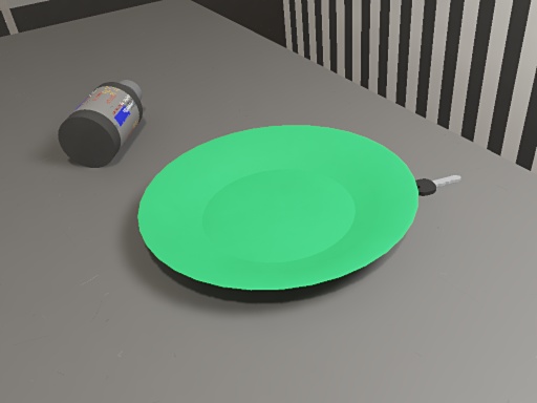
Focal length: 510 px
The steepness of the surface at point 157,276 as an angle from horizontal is 0 degrees.
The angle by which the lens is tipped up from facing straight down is 54 degrees.
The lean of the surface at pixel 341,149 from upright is 62 degrees.
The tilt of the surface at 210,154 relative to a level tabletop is 27 degrees.
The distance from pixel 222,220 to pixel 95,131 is 6.4 in.
